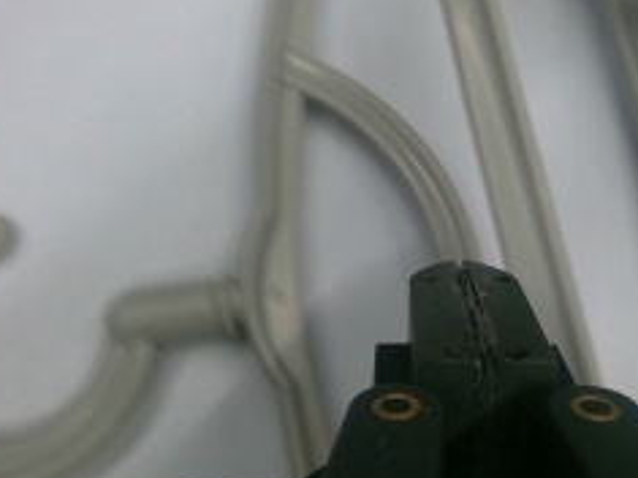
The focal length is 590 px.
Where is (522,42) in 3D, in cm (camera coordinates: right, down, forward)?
(5.5, -5.4, 15.7)

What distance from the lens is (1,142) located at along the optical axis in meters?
0.16

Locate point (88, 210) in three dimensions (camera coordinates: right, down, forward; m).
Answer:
(-0.056, -0.007, 0.155)

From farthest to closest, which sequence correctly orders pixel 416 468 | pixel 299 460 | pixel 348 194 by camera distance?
1. pixel 348 194
2. pixel 299 460
3. pixel 416 468

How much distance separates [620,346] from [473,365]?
71mm

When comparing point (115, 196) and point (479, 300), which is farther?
point (115, 196)

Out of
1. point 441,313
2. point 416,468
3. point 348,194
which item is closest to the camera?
point 416,468

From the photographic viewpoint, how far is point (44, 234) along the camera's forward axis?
6.06 inches

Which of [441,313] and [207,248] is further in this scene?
[207,248]

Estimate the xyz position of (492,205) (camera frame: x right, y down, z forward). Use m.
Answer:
(0.043, -0.008, 0.143)

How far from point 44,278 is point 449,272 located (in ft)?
0.32

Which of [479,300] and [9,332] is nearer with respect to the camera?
[479,300]

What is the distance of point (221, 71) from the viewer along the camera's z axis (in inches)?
6.44

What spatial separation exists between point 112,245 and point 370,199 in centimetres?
6.3

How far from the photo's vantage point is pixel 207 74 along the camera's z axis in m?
0.16

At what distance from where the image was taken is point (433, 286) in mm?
99

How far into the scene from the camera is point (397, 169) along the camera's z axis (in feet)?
0.46

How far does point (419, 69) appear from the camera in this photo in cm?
15.8

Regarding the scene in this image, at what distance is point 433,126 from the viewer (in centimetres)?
15.2

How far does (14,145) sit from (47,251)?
31 mm

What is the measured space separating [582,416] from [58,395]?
0.382 feet

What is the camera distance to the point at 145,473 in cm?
13.1

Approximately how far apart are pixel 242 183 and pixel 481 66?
0.07m
